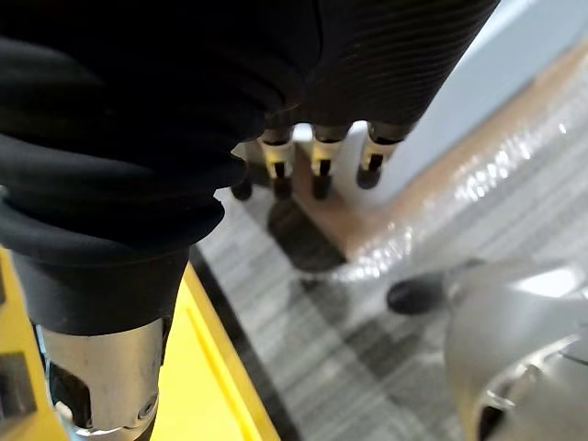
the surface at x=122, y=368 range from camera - 6.6 cm
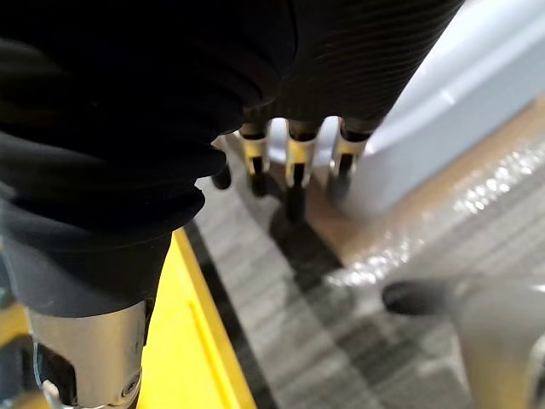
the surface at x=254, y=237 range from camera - 64.1 cm
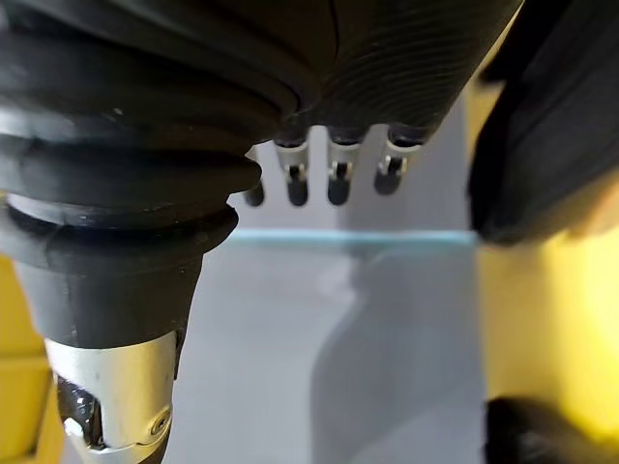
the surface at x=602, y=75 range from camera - 12.8 cm
